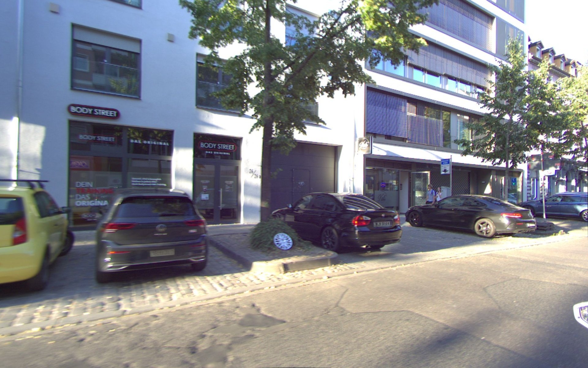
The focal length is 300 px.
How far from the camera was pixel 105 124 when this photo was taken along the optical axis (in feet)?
32.9

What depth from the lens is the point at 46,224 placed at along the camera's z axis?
466 centimetres

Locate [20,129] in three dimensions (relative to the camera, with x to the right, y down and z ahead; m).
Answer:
(-7.99, -1.58, 8.75)

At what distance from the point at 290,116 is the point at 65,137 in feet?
23.4

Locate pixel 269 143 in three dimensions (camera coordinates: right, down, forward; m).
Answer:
(-0.67, -1.00, 7.42)

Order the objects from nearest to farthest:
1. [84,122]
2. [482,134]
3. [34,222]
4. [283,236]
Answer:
[34,222], [283,236], [84,122], [482,134]

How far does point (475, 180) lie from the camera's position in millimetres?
22880

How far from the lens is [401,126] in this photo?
17.2 m

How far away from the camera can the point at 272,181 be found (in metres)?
13.6

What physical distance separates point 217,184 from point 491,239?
9.75 m

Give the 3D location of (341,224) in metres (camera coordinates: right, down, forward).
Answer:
(1.01, 0.82, 6.75)

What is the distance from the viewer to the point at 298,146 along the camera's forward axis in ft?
46.7

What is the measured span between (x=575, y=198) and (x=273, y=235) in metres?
19.0

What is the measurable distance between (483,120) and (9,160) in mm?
18128

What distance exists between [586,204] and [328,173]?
14.2m

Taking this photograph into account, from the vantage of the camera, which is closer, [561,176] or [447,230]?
[447,230]

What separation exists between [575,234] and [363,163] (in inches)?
343

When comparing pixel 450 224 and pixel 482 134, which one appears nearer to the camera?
pixel 450 224

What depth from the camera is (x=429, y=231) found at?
435 inches

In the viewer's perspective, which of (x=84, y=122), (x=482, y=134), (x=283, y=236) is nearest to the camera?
(x=283, y=236)

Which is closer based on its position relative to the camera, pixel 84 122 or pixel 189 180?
pixel 84 122

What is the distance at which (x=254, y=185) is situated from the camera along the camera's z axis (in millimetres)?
12499

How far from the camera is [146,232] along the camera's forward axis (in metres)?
4.67
